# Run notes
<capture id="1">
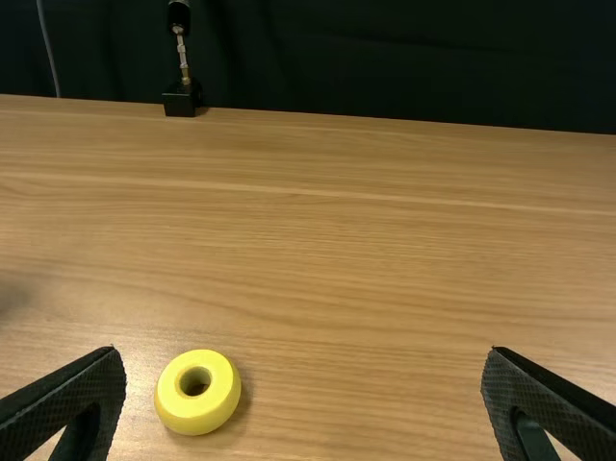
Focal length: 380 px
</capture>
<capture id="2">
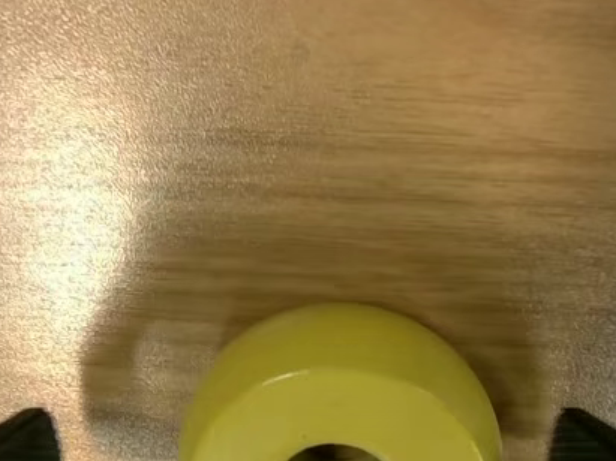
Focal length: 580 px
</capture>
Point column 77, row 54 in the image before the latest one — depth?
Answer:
70.0 cm.
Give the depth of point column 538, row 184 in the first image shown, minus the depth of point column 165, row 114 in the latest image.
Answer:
35.9 cm.
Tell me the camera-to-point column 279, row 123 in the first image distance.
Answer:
56.1 cm.
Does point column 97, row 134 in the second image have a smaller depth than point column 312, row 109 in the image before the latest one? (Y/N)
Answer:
Y.
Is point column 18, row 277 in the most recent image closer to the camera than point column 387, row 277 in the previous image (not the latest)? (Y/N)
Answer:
Y.
